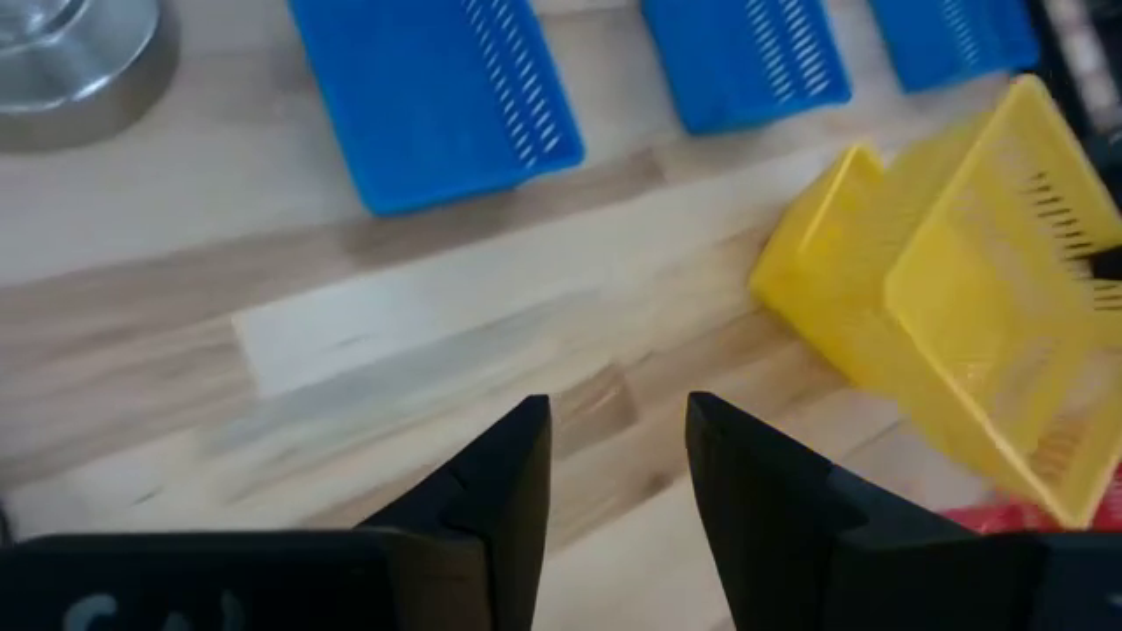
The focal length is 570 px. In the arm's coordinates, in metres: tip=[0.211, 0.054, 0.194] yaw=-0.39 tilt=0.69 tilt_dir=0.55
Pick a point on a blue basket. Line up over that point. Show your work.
Blue basket: at (745, 51)
Spot straight below the gripper: (414, 428)
Error right in the picture: about 0.224 m
Error up in the picture: about 0.275 m
Picture right, in the arm's axes = (cos(yaw), sin(yaw)) = (cos(-0.39), sin(-0.39)) = (0.925, -0.380)
Picture up, in the arm's axes = (-sin(yaw), cos(yaw)) = (0.380, 0.925)
Move = error right * picture right + error up * picture up = 0.224 * (0.925, -0.380) + 0.275 * (0.380, 0.925) = (0.312, 0.169) m
New position = tip + move = (0.211, 0.054) + (0.312, 0.169) = (0.523, 0.223) m
Length of the move = sqrt(0.312^2 + 0.169^2) = 0.355 m
Lined up before moving (within 0.02 m)? 0.355 >= 0.02, so no
